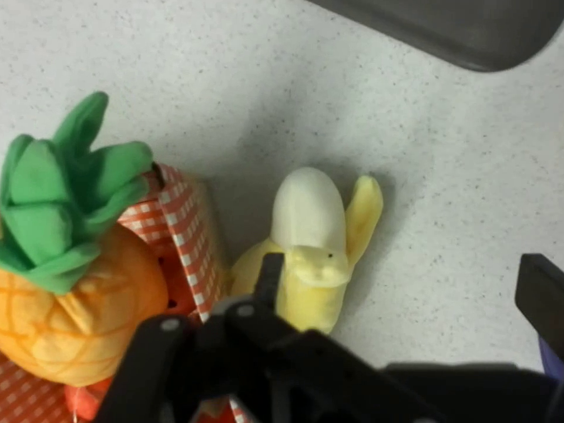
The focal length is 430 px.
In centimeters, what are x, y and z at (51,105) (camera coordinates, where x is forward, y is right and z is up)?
(31.4, -15.9, 7.4)

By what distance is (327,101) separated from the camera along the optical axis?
0.274 metres

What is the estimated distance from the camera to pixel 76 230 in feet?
0.547

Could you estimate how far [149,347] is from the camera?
0.102 metres

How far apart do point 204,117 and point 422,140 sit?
144 millimetres

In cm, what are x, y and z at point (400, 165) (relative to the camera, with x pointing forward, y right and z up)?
(27.5, 7.8, 3.0)

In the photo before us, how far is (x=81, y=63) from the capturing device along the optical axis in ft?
0.983

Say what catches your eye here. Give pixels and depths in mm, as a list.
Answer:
- plush pineapple (67, 306): 195 mm

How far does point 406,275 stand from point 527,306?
0.497 feet

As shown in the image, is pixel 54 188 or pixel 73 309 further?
pixel 73 309

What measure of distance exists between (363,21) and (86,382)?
0.247 meters

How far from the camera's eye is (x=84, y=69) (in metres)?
0.301

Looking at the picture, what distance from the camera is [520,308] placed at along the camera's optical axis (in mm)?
150

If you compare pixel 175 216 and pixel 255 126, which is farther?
pixel 255 126

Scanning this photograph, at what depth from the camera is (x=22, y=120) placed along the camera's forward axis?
32.2 cm

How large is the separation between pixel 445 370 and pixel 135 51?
275 mm

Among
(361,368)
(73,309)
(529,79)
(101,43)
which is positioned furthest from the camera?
(101,43)

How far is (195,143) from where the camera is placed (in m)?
0.300
